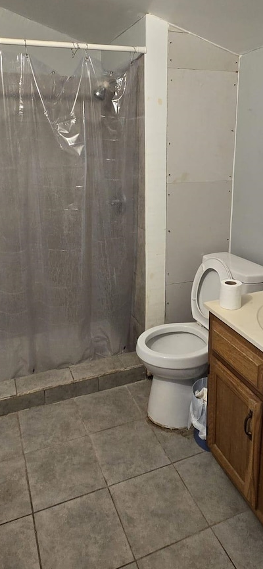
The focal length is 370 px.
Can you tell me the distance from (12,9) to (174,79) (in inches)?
47.4

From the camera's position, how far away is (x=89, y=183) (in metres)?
1.98

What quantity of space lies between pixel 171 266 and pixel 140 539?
1257mm

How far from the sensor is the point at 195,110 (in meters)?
1.93

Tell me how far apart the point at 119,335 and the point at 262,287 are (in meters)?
0.96

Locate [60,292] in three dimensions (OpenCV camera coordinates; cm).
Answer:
(-40, 3, 216)

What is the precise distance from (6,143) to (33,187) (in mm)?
253

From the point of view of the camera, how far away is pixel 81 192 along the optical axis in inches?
77.9

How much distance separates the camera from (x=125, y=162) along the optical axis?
2.02 meters

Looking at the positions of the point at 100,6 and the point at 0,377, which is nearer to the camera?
the point at 100,6

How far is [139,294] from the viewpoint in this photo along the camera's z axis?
7.54ft

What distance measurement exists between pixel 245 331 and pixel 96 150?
4.02 feet

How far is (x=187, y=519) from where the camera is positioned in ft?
5.17

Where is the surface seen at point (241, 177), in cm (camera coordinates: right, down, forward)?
(64, -63, 207)

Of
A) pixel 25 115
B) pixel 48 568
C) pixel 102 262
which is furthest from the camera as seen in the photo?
pixel 102 262

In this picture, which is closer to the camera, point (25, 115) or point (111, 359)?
point (25, 115)

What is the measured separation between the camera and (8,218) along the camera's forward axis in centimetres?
193

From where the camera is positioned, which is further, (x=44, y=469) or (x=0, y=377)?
(x=0, y=377)

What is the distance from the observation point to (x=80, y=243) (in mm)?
2086

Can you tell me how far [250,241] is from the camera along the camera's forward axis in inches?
82.2

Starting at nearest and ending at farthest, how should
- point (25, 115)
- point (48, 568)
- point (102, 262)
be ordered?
1. point (48, 568)
2. point (25, 115)
3. point (102, 262)

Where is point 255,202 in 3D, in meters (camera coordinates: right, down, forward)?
(0.68, -0.46, 1.99)

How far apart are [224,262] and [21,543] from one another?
4.66 feet
